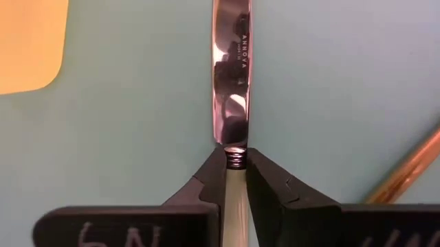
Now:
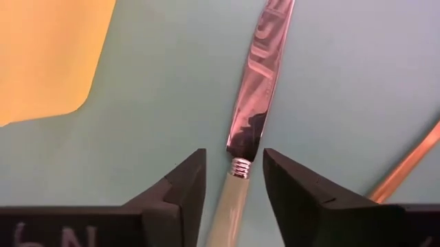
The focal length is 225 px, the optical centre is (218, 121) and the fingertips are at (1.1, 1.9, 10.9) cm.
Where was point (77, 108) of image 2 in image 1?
[48, 83]
